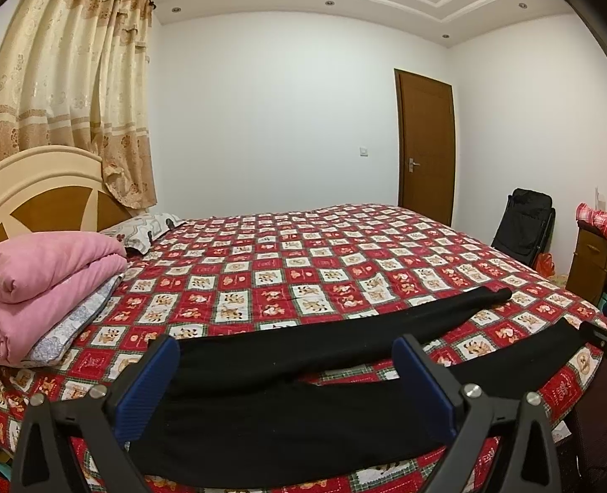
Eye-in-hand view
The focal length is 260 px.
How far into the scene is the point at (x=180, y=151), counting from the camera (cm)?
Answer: about 214.3 cm
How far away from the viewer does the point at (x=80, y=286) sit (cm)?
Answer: about 45.1 cm
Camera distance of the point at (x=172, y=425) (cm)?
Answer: about 25.2 cm
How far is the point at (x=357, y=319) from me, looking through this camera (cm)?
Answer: about 52.0 cm
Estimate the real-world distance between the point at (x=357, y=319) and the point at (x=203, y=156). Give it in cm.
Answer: about 224.5 cm
